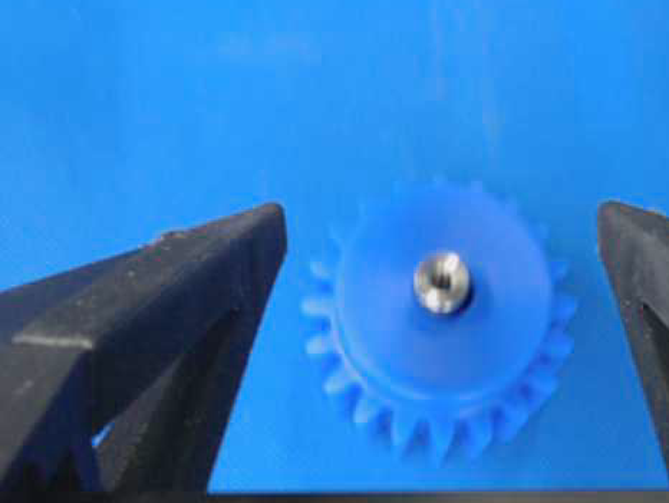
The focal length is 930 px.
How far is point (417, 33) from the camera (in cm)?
28.6
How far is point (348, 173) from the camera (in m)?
0.268
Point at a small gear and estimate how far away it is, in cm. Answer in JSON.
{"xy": [438, 309], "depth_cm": 20.5}
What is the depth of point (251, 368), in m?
0.246
